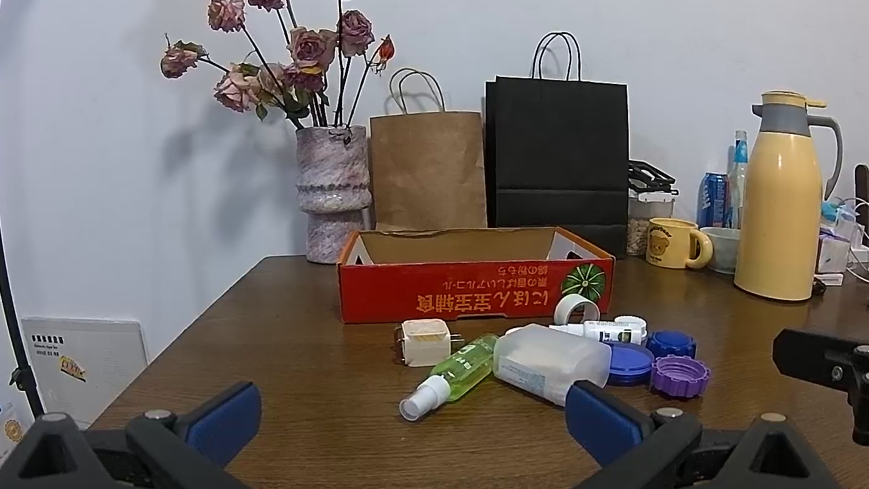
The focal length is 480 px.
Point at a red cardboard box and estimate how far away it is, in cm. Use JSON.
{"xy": [475, 288], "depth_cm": 54.2}
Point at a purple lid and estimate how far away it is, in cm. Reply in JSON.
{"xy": [680, 376], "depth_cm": 34.6}
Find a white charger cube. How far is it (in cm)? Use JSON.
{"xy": [425, 341], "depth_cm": 43.4}
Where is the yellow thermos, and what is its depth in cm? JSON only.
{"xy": [783, 198], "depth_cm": 53.4}
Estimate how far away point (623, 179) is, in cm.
80.4
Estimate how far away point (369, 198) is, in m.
0.84
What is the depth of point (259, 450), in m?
0.31
